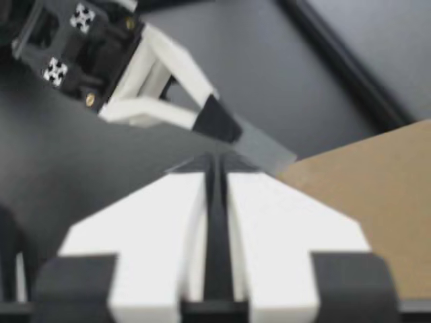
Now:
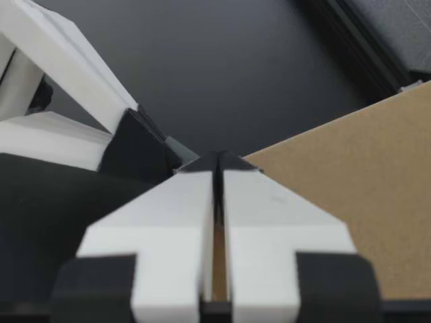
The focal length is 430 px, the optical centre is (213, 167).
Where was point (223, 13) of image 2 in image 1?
[293, 89]
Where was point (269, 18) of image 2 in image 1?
[324, 93]
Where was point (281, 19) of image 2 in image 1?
[333, 94]
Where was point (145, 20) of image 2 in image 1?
[241, 93]
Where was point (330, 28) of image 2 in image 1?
[368, 100]
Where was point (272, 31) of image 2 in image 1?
[327, 101]
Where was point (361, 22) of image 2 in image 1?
[390, 96]
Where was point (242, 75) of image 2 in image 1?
[307, 129]
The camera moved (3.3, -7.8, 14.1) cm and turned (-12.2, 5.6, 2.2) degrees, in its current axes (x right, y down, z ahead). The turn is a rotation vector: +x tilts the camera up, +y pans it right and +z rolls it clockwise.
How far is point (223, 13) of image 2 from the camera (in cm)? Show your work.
Same point in image 1: (293, 89)
Lens distortion: small
Corrected for the turn = (293, 89) rotated by (12.2, -5.6, -2.2) degrees = (249, -12)
Shift in x = 249 - 223 = 26 px
Pixels from centre = 249 - 213 = 36 px
Depth = (focal length * move right - pixels from centre * move ahead) / shift = (430 * 3.3 - 36 * 14.1) / 26 = (1419 - 507.6) / 26 = 911.4 / 26 = 35.1 cm
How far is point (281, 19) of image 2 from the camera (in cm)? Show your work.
Same point in image 1: (333, 94)
Lens distortion: small
Corrected for the turn = (333, 94) rotated by (12.2, -5.6, -2.2) degrees = (290, -7)
Shift in y = -7 - 19 = -26 px
Pixels from centre = -7 - 167 = -174 px
Depth = (focal length * move down - pixels from centre * move ahead) / shift = (430 * (-7.8) - (-174) * 14.1) / (-26) = (-3354 - (-2453.4)) / (-26) = -900.6 / (-26) = 34.6 cm
